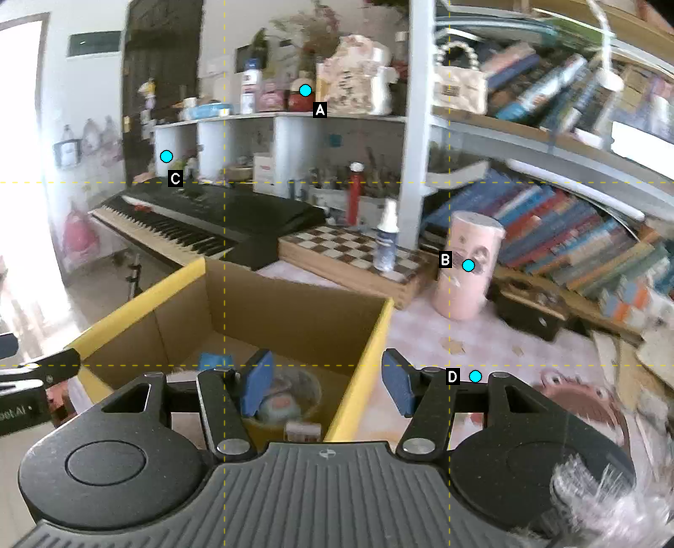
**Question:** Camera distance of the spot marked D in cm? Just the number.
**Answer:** 36.8

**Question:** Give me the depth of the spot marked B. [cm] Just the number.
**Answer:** 43.7

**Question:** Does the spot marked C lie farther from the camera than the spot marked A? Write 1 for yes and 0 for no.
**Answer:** 1

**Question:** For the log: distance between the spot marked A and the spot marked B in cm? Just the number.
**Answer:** 57.3

